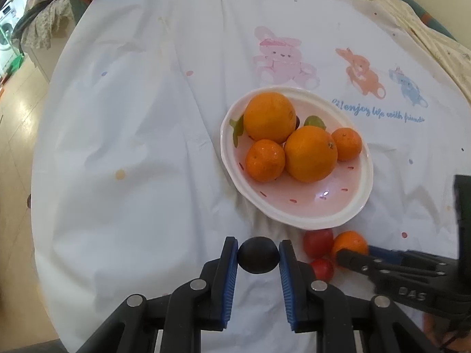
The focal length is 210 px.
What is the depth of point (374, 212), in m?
0.245
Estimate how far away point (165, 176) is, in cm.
19.0
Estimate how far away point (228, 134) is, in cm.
22.1
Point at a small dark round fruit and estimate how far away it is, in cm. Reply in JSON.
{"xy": [258, 255], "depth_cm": 10.8}
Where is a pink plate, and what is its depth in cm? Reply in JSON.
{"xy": [325, 209], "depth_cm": 23.1}
